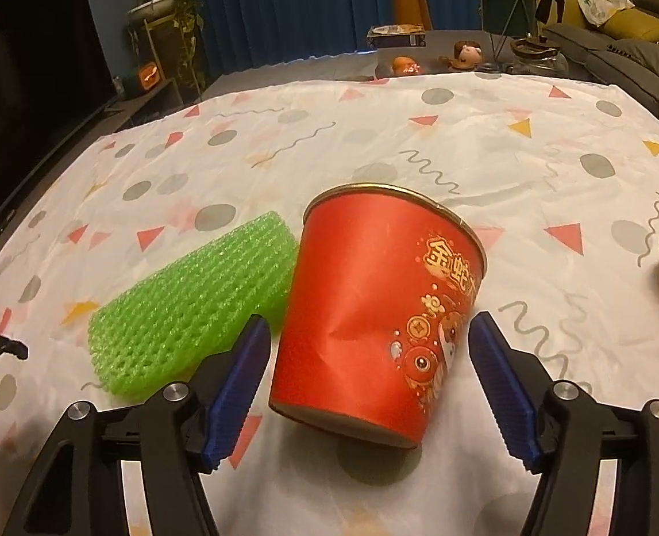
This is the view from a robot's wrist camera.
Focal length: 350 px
1. What's the distance from my viewpoint to pixel (365, 380)? Tell me briefly.
About 9 centimeters from the camera.
2. I need the actual distance from pixel (120, 299) to pixel (580, 36), not the on-screen one. Tell me briefly.
Looks like 227 centimeters.
3. i need the depth for pixel (120, 299)
Tell me briefly.
The depth is 16 centimeters.
4. Where along the depth axis is pixel (421, 224), counting from the camera? Tell me briefly.
The depth is 12 centimeters.
